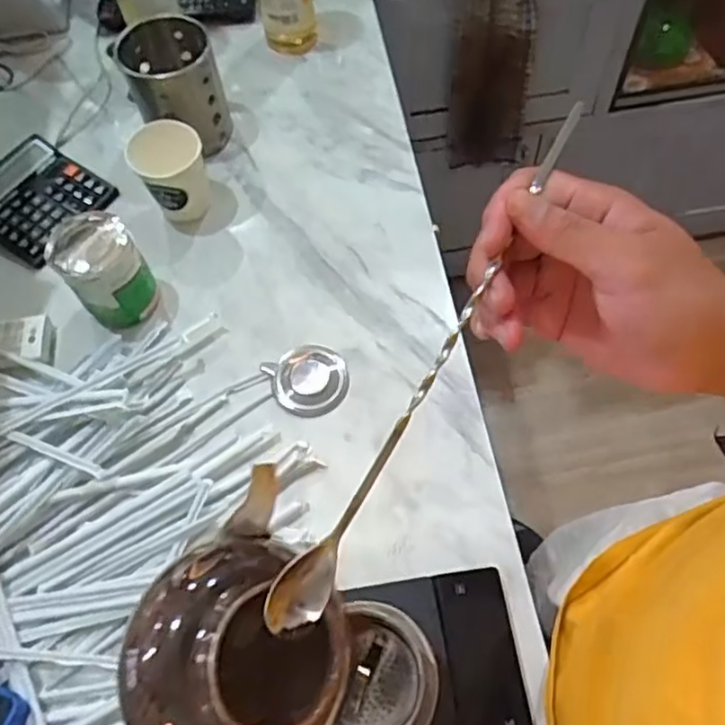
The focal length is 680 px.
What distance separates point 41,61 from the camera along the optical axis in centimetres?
92.6

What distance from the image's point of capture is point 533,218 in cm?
29.4

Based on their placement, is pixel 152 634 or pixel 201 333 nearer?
pixel 152 634

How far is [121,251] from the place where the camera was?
0.644 meters

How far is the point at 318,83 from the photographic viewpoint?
880mm

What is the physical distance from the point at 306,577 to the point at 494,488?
37.2cm

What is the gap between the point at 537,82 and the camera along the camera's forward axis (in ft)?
3.873

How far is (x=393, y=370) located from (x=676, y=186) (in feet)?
3.706

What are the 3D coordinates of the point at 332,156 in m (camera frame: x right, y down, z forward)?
(-0.035, -0.252, 0.820)

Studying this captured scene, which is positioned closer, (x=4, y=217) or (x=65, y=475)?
(x=65, y=475)

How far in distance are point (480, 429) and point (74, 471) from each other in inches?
14.60

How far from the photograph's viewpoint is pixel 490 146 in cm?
129.7

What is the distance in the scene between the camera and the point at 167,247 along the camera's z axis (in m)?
0.757

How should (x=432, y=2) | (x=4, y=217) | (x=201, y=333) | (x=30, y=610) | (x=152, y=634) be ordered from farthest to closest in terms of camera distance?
(x=432, y=2)
(x=4, y=217)
(x=201, y=333)
(x=30, y=610)
(x=152, y=634)

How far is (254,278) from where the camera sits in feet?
2.435

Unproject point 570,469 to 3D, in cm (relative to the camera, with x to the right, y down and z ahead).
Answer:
(46.5, 23.6, 149.6)

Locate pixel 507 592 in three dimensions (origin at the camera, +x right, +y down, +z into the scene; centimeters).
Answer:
(12.5, 19.7, 58.6)

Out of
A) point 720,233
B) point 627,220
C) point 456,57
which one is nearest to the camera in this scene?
point 627,220

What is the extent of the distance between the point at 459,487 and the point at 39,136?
2.130 ft

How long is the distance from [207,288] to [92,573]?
301 mm

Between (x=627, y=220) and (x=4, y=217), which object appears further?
(x=4, y=217)

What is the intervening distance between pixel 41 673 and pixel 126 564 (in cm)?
9.9

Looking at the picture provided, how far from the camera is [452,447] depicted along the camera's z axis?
63.6cm
